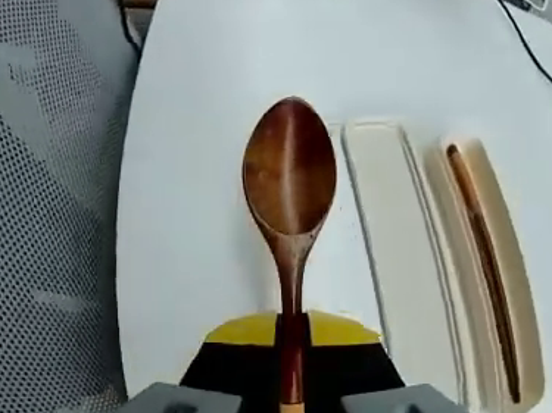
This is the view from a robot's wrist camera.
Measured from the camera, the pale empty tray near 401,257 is 0.200 m away.
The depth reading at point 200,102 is 0.230 m.
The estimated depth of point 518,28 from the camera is 0.356 m.
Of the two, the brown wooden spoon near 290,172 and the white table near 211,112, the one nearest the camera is the brown wooden spoon.
